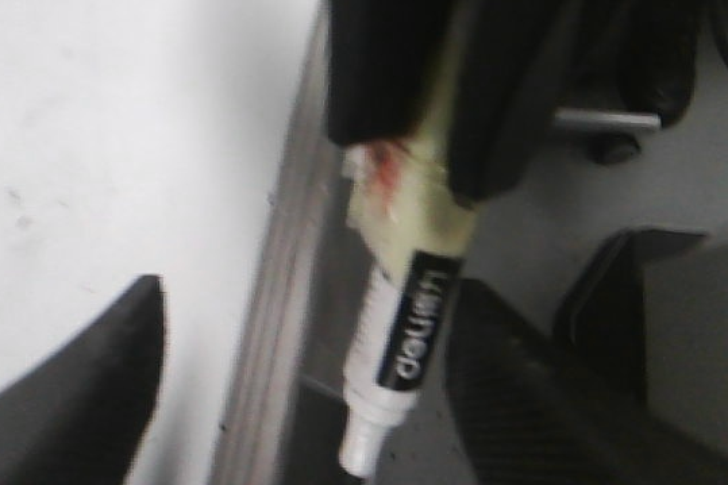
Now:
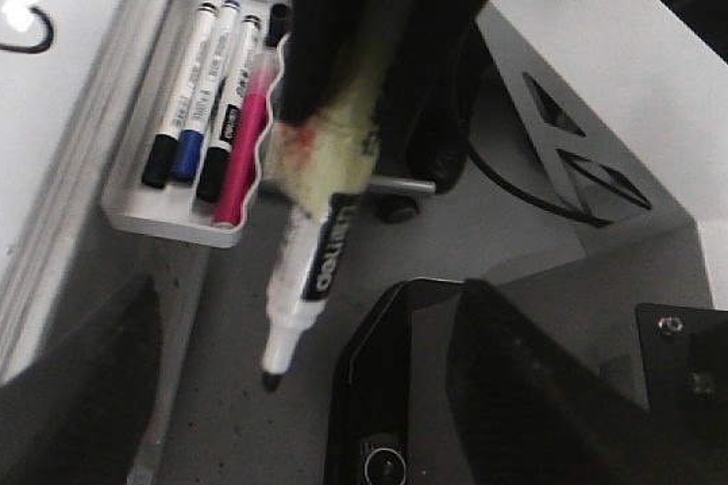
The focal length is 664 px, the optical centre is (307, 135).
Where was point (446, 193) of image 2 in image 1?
[674, 124]
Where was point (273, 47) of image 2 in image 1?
out of view
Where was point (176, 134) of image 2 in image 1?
hidden
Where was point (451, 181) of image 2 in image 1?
[679, 110]
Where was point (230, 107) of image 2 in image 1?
hidden
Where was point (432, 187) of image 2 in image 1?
[656, 120]
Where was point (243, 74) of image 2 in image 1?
hidden
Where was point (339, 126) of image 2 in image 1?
moved
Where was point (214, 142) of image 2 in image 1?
hidden
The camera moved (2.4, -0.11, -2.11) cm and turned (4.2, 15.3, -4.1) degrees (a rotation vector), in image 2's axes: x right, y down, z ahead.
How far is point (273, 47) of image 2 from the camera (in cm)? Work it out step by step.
In image 1: out of view, so can't triangulate
Depth by eye ≈ 47.3 cm
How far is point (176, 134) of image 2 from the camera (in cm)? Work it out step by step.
In image 1: hidden, so can't triangulate
Depth by eye ≈ 42.0 cm
